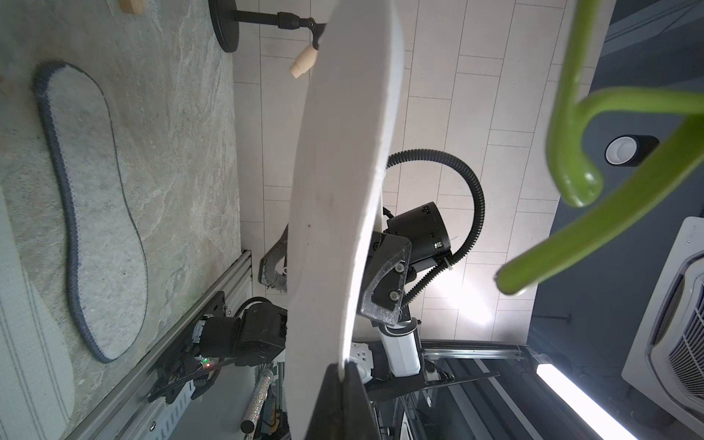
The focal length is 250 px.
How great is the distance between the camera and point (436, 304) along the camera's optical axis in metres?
0.805

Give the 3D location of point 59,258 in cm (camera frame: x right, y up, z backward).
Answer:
(-22.8, -2.1, -19.8)

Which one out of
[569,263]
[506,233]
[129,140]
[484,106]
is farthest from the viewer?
[506,233]

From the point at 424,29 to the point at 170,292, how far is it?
0.753 m

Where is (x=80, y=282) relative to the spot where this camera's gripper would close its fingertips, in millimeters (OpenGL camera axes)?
(-228, 9, -118)

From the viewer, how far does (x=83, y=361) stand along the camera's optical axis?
0.723 ft

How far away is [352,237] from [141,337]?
341mm

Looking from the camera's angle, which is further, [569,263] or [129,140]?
[129,140]

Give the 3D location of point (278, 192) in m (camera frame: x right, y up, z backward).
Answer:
(-0.177, 0.099, -0.685)

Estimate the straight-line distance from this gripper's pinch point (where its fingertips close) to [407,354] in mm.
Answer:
369

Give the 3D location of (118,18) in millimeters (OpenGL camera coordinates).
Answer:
(-222, 199, -245)

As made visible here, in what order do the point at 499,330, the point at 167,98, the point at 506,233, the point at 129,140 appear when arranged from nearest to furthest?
the point at 129,140 → the point at 167,98 → the point at 506,233 → the point at 499,330

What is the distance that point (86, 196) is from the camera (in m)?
0.218

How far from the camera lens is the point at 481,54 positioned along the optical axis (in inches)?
24.82

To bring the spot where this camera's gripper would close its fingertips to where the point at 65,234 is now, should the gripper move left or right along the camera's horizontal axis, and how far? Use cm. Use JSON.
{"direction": "left", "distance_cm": 22.7}

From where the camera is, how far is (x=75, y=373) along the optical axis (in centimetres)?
21.3

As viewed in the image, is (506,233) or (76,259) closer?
(76,259)

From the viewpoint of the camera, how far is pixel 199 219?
1.357 feet

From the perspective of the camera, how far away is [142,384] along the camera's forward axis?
0.294 metres

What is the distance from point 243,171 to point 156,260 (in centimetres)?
39.9

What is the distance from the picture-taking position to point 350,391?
7.5 cm

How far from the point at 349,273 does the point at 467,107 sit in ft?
2.433

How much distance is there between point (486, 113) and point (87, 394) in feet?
2.901

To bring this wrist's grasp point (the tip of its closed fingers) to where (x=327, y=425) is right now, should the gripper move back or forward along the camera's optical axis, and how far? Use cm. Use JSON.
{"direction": "back", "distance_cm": 3.3}

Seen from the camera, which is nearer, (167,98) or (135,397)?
(135,397)

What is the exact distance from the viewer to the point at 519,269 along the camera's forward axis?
8.2cm

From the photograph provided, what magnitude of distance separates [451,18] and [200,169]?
67.2 cm
